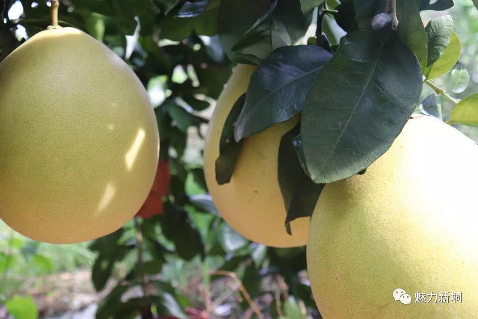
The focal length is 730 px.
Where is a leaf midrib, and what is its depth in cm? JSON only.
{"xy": [354, 107], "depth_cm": 53.9}
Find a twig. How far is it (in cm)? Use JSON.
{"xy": [140, 257], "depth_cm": 104.3}
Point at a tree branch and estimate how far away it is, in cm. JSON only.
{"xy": [441, 91], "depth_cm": 62.1}
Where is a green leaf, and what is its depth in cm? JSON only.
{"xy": [358, 106], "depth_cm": 54.1}
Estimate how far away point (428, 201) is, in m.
0.529
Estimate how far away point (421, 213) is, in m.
0.527
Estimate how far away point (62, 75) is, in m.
0.603
